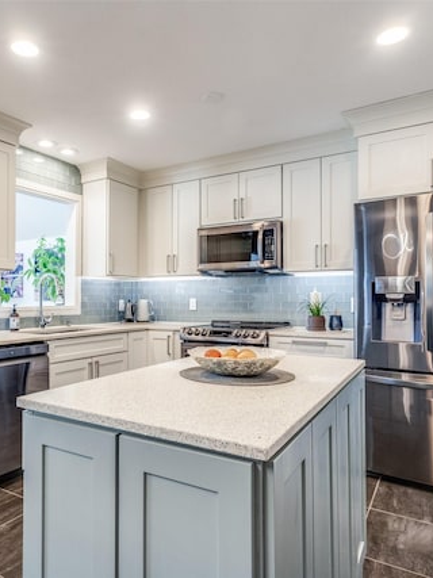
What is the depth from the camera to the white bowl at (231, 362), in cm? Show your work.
Edge pixels: (189, 355), (284, 355)
True span across the view ≈ 33.4 cm
Apparent span = 284 - 189 = 95 px
Focal length ≈ 420 px
Depth = focal length * true span / apparent span = 420 * 33.4 / 95 = 147.7 cm
